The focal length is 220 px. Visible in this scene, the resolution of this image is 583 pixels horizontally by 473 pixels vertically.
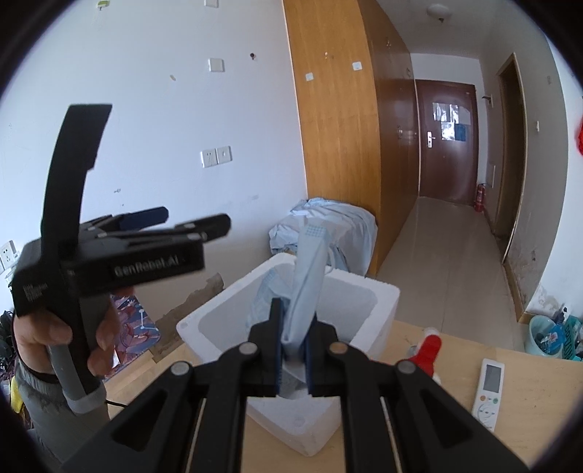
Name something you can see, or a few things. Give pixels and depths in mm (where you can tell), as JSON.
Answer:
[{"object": "red-capped bottle", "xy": [429, 346], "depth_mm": 112}, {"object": "white foam box", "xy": [379, 301], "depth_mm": 206}, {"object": "remote control", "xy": [487, 386]}]

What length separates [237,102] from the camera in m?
1.017

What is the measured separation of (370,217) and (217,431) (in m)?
1.497

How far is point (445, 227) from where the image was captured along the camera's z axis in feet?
7.281

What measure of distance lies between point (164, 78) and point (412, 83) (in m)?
3.232

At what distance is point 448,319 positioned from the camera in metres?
1.132

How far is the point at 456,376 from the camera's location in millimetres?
232

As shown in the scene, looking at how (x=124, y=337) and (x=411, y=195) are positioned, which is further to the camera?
(x=411, y=195)

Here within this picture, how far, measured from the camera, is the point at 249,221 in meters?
1.311

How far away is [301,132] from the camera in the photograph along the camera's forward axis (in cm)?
149.4

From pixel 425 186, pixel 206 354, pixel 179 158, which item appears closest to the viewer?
pixel 206 354

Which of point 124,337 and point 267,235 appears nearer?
point 124,337

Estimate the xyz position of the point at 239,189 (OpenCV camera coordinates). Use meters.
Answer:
(-0.295, -0.329, 1.193)

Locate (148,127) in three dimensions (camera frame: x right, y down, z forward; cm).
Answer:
(-61.2, -51.6, 70.3)

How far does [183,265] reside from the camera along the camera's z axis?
0.106m

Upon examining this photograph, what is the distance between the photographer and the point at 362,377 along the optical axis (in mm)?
62

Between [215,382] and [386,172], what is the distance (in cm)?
163.0

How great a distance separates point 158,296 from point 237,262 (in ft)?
1.703
